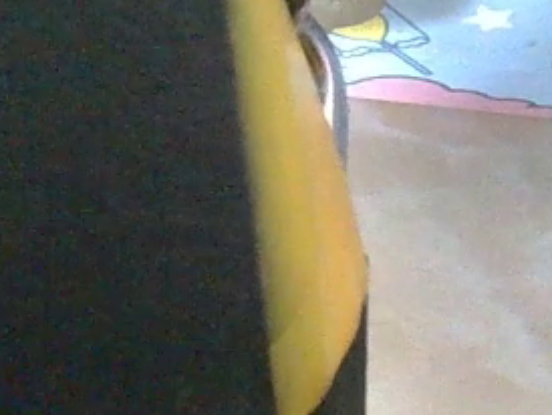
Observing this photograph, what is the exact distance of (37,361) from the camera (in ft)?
0.13

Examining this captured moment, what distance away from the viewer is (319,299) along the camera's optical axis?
0.179ft

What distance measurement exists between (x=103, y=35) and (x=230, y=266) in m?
0.02

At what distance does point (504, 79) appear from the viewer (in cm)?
12.8

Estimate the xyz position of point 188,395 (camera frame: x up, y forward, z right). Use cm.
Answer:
(-1.1, 4.5, -0.5)

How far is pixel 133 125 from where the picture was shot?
4.5 centimetres

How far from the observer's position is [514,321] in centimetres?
14.0

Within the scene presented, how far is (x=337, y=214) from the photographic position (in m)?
0.06

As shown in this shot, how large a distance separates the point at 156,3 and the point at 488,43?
0.08 meters

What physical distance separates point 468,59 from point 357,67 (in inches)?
0.67

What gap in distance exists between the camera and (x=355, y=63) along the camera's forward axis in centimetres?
12.6

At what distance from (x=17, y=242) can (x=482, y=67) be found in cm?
9.8

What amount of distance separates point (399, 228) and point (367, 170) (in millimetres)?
12

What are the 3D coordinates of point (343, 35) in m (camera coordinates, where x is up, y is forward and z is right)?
(0.025, 0.115, 0.010)

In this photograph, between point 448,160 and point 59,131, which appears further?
point 448,160

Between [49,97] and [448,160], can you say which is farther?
[448,160]

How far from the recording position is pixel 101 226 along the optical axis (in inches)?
1.68

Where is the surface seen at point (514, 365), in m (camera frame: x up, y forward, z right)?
(-0.028, 0.138, 0.041)

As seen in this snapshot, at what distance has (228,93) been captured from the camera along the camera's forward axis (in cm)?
5.1

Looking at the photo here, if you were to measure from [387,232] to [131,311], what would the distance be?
0.10 meters
